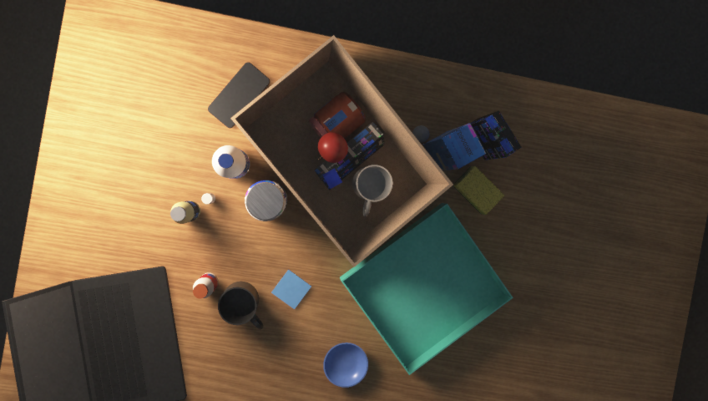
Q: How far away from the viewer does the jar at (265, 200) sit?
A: Approximately 1.26 metres
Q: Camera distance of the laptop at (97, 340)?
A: Approximately 1.36 metres
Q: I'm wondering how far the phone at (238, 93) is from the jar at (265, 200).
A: Approximately 0.29 metres
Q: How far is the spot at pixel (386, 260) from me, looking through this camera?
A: Approximately 1.43 metres
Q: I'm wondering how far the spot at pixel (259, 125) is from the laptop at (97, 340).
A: Approximately 0.61 metres
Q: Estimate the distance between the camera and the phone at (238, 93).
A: Approximately 1.38 metres
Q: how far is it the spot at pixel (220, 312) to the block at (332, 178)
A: Approximately 0.38 metres
